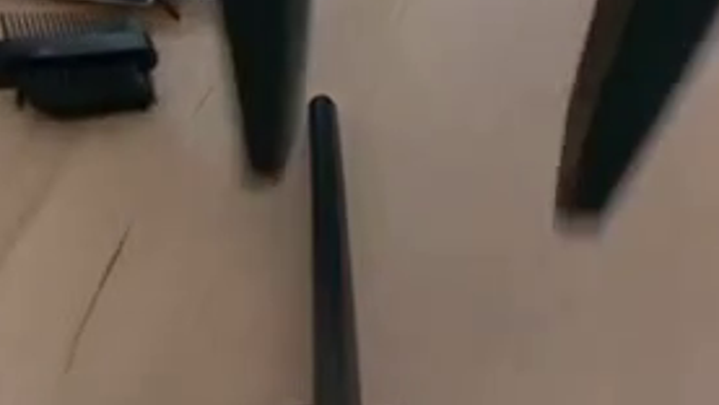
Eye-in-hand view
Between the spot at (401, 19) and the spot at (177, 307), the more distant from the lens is the spot at (401, 19).
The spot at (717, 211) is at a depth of 17.0 centimeters.
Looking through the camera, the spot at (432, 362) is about 13.0 centimeters away.
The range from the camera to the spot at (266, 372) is 12.0 centimeters.
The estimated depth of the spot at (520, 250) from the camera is 14.9 centimeters.
